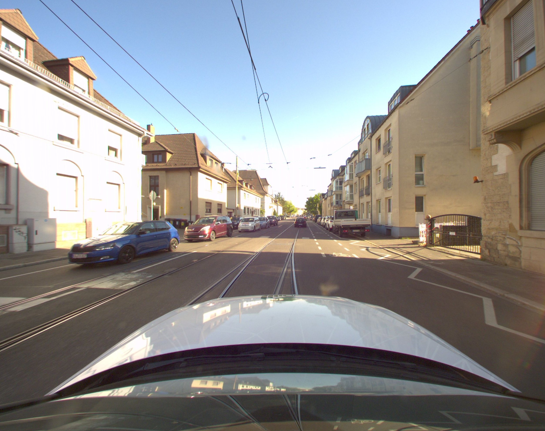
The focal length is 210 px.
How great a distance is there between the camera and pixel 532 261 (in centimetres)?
580

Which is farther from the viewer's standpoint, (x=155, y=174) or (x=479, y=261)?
(x=155, y=174)

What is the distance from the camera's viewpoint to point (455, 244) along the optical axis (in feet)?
34.7

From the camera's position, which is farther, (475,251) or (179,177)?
(179,177)

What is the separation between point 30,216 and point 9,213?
63 cm

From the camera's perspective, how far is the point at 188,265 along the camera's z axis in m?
6.59

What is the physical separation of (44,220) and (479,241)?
17.6m

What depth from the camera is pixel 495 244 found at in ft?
22.7

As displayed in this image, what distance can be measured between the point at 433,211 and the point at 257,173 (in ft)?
202

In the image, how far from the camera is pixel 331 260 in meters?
7.45

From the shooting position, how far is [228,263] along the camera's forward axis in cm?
690

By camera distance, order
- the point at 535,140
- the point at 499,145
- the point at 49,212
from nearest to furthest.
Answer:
the point at 535,140, the point at 499,145, the point at 49,212

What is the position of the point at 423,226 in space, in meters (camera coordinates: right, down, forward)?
(8.42, 0.61, 11.64)

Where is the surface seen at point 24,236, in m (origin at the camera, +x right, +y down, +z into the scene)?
(-10.26, 0.87, 8.88)

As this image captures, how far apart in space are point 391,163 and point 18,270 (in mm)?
20089

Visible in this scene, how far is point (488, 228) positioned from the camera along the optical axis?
23.6 feet

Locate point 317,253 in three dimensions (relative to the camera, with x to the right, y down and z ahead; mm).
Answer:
(1885, 1570, 8761)

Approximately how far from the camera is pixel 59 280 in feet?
17.4

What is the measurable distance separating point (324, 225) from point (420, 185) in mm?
16279

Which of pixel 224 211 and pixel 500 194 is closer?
pixel 500 194

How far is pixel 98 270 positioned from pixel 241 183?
3971cm

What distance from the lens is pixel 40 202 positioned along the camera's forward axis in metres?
9.66

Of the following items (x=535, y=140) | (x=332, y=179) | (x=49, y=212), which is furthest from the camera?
(x=332, y=179)
